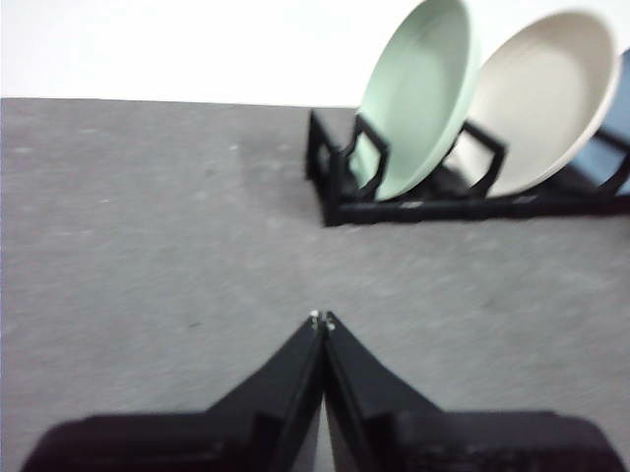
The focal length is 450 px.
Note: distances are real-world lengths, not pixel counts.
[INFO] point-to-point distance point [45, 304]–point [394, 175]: 309 millimetres.
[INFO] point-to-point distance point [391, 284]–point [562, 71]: 295 millimetres.
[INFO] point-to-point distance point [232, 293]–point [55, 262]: 138 millimetres.
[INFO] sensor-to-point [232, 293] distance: 328 millimetres.
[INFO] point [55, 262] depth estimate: 340 millimetres.
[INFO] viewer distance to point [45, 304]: 301 millimetres.
